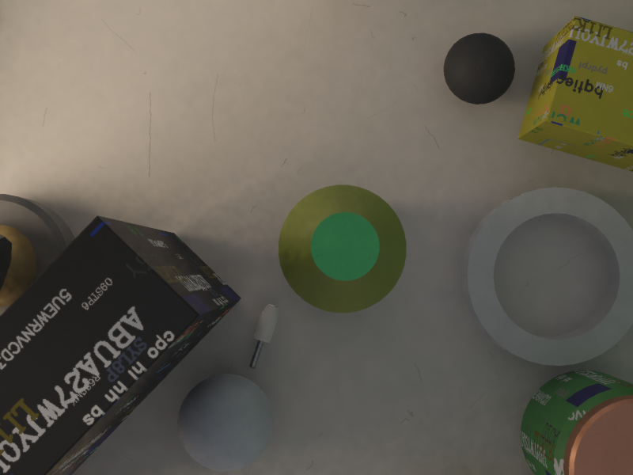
camera range to the bottle near (342, 248) = 414 mm
camera depth of the plug near (264, 331) = 583 mm
the ball near (479, 68) camera range = 555 mm
